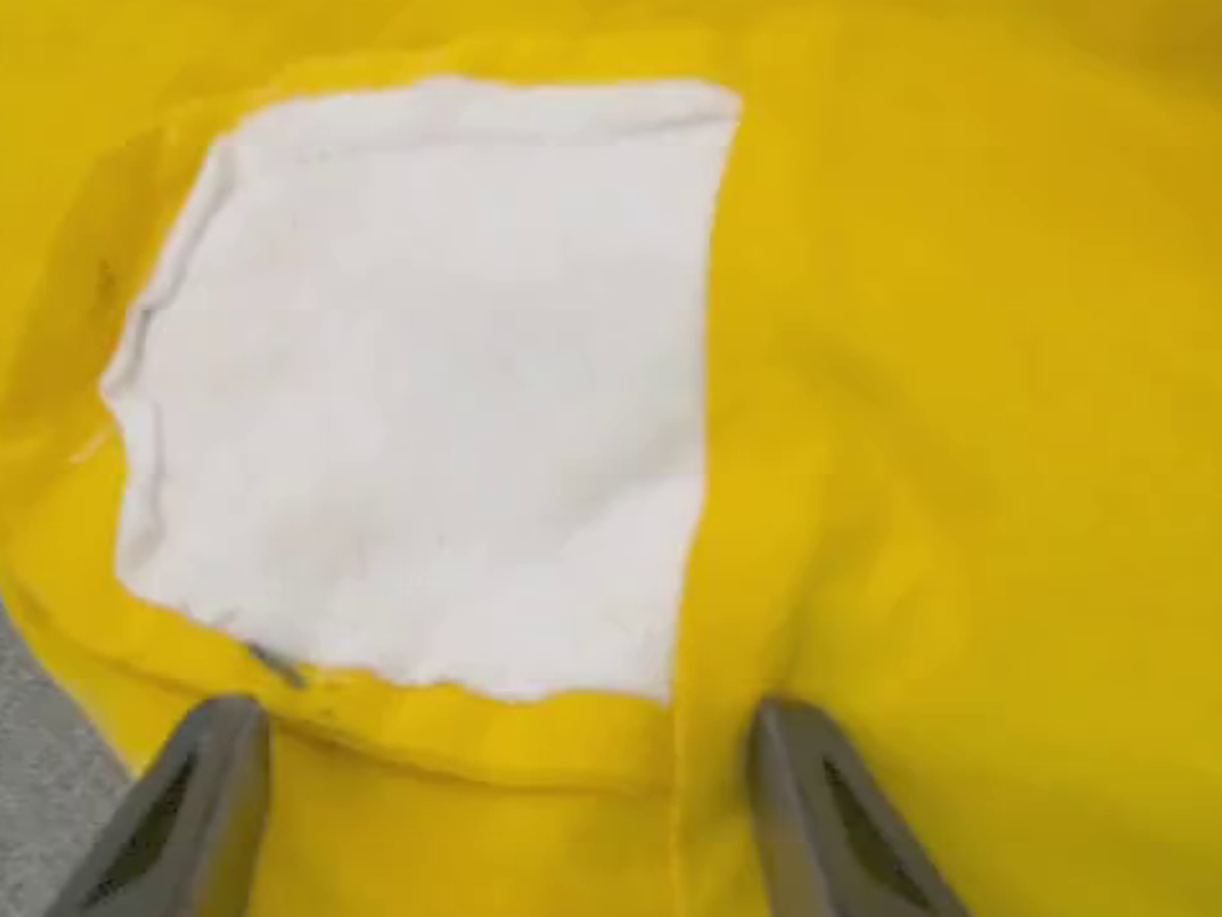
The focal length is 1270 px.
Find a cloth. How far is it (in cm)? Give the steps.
Location: (406, 388)
Endpoints: (382, 674), (433, 82)
Size in the image = sqrt((433 - 382)**2 + (674 - 82)**2) = 594 px
True size ~ 5.8 cm
Depth = focal length * true size / size in the image = 1270 * 5.8 / 594 = 12.4 cm
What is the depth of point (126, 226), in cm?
13.0
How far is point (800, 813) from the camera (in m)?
0.092
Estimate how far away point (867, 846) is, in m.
0.091
